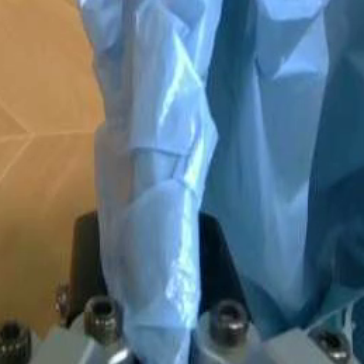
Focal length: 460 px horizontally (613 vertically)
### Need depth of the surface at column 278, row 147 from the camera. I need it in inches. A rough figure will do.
6

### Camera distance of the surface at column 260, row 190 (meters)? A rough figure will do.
0.17

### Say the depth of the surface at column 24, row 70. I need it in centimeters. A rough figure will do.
52

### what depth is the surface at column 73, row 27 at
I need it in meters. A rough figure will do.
0.56

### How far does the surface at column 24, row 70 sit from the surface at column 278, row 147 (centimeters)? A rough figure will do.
43

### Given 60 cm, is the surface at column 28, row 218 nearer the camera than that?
Yes.

